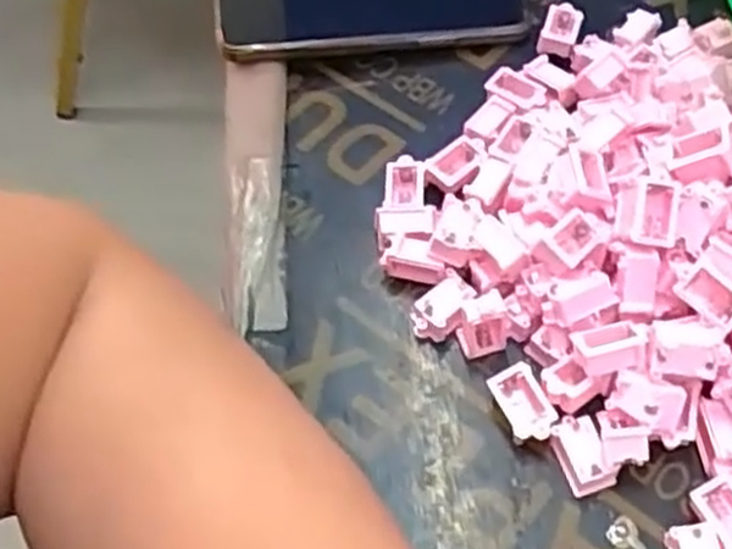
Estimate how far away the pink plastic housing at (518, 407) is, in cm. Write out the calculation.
Endpoints: (505, 369), (543, 441)
Actual size ≈ 3.2 cm
Size in the image = √((543 − 505)² + (441 − 369)²) = 81 px
Focal length ≈ 900 px
Distance from the camera = focal length × actual size ÷ size in the image = 900 × 3.2 ÷ 81 = 35.6 cm
